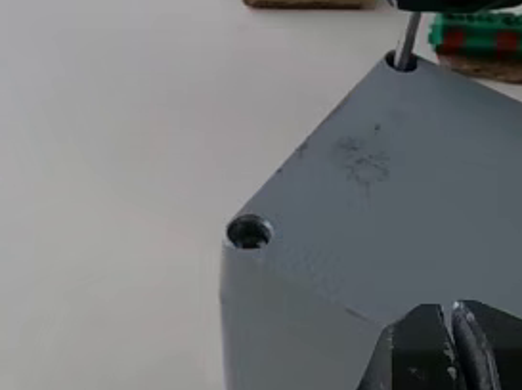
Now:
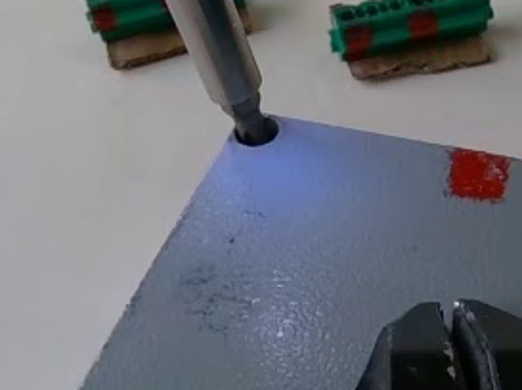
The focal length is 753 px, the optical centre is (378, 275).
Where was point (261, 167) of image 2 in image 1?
[403, 86]
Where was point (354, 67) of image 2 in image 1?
[443, 60]
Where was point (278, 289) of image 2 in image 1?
[408, 168]
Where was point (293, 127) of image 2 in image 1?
[429, 67]
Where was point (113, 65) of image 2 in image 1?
[245, 1]
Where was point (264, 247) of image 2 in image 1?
[401, 140]
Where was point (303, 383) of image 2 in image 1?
[420, 230]
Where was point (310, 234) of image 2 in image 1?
[435, 140]
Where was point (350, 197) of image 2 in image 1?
[467, 125]
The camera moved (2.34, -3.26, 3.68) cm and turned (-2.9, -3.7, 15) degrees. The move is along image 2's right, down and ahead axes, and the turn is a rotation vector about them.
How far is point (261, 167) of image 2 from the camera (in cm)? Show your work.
Match in image 1: (403, 86)
Lens distortion: small
Corrected for the turn = (403, 86) rotated by (2.9, 3.7, -15) degrees = (396, 38)
Shift in x = 396 - 261 = 135 px
Pixels from centre = 396 - 378 = 18 px
Depth = (focal length * move right - pixels from centre * move ahead) / shift = (753 * 2.34 - 18 * 3.68) / 135 = (1762.02 - 66.24) / 135 = 1695.78 / 135 = 12.6 cm
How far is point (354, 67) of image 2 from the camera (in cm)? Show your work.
Match in image 1: (443, 60)
Lens distortion: small
Corrected for the turn = (443, 60) rotated by (2.9, 3.7, -15) degrees = (429, 1)
Shift in x = 429 - 354 = 75 px
Pixels from centre = 429 - 378 = 51 px
Depth = (focal length * move right - pixels from centre * move ahead) / shift = (753 * 2.34 - 51 * 3.68) / 75 = (1762.02 - 187.68) / 75 = 1574.34 / 75 = 21.0 cm
